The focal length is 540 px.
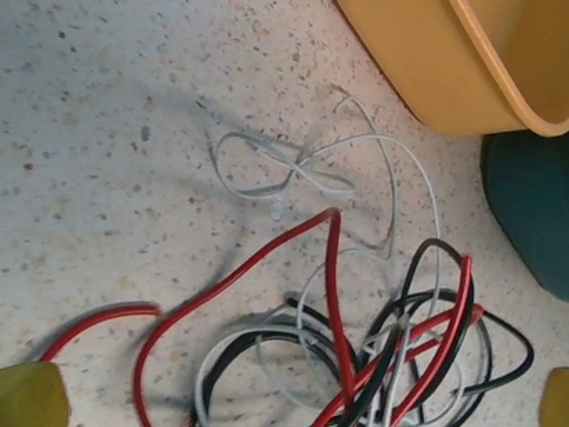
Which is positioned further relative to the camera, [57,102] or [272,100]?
[272,100]

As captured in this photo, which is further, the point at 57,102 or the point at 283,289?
the point at 283,289

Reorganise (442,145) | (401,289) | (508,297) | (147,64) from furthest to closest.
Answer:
1. (508,297)
2. (442,145)
3. (401,289)
4. (147,64)

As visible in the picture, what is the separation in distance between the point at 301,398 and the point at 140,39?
15.5 centimetres

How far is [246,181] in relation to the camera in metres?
0.217

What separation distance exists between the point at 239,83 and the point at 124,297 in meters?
0.096

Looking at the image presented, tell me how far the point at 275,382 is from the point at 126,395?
60mm

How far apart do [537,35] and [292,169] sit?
0.707ft

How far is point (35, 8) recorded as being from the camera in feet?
0.558

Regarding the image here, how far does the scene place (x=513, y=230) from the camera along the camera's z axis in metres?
0.325

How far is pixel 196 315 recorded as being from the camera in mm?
197

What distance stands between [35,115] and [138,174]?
0.124 ft

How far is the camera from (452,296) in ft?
0.957

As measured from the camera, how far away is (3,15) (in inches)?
6.46

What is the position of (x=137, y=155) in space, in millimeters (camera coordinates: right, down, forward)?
(-51, -20, 188)

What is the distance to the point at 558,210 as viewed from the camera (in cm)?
29.0

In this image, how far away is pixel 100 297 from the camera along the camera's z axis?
17.6 centimetres

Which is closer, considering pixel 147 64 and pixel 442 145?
pixel 147 64

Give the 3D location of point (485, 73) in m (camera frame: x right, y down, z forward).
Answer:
(0.087, -0.061, 0.229)

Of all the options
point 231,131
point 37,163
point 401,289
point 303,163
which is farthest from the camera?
point 401,289

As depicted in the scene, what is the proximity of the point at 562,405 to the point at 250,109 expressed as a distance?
0.541 feet

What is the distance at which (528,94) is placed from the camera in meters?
0.299

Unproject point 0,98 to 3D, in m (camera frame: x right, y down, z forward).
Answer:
(-0.086, -0.035, 0.162)
